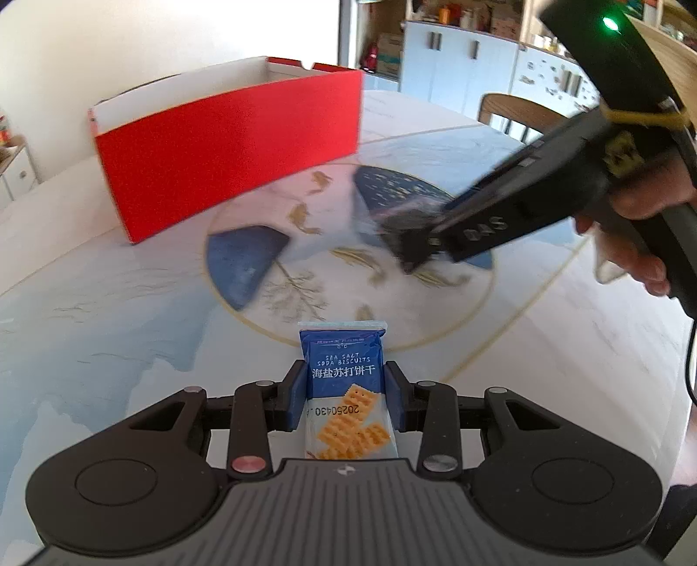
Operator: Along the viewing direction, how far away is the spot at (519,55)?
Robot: 141.3 cm
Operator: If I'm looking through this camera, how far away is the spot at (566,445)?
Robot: 5.5 cm
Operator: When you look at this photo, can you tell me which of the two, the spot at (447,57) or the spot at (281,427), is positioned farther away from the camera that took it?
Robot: the spot at (447,57)
